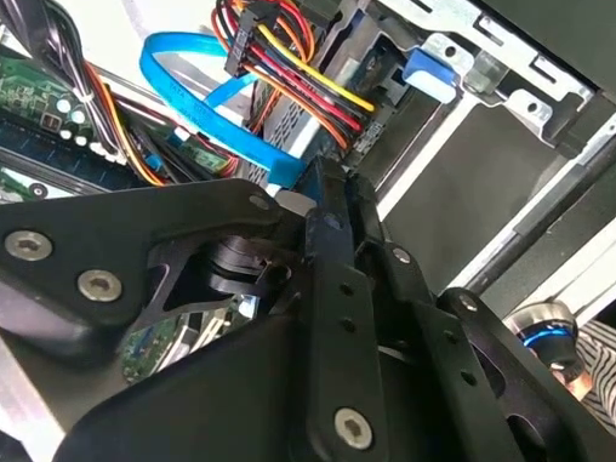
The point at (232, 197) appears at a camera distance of 4.2 in.
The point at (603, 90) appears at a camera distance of 5.5 in.
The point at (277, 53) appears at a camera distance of 5.9 in.
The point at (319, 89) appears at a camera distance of 6.0 in.
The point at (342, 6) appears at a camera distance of 7.6 in.
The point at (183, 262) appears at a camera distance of 3.7 in.
